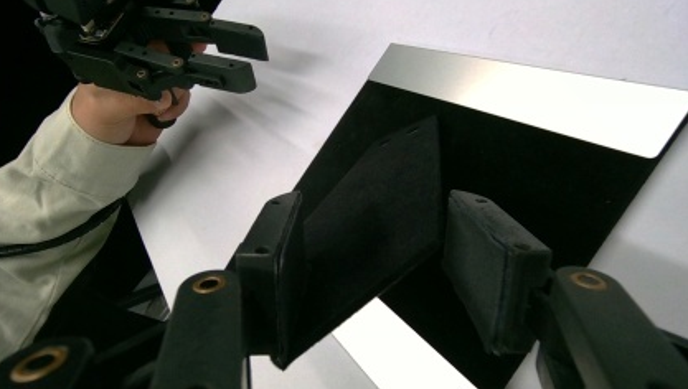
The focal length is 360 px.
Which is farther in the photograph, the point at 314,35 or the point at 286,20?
the point at 286,20

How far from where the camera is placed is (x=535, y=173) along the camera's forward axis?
151mm

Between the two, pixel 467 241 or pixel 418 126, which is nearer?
pixel 467 241

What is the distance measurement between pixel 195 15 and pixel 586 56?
239 millimetres

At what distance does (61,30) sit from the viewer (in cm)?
21.9

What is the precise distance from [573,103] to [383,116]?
97 millimetres

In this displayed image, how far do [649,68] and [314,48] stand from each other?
218mm

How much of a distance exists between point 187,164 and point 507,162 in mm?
286

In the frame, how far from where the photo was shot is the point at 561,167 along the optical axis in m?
0.14

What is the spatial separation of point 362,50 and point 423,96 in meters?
0.07

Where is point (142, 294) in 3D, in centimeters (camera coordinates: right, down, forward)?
(-63.3, 31.4, 112.3)

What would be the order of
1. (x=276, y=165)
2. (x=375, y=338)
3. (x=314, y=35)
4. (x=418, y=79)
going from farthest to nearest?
(x=314, y=35) → (x=276, y=165) → (x=418, y=79) → (x=375, y=338)

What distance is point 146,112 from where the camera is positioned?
0.890 feet

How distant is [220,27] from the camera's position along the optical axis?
0.25 metres

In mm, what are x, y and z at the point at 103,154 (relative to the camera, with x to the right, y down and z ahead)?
(-191, -32, 282)

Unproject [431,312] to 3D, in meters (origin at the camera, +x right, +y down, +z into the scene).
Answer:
(0.038, 0.051, 0.155)

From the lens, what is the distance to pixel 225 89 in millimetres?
241

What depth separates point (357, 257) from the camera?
0.09 meters

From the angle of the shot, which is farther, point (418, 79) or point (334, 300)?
point (418, 79)

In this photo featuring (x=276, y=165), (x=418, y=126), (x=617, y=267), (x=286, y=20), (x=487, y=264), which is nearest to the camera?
(x=487, y=264)

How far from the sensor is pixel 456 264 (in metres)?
0.10

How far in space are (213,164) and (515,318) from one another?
0.28 meters

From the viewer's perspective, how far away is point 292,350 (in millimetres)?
79
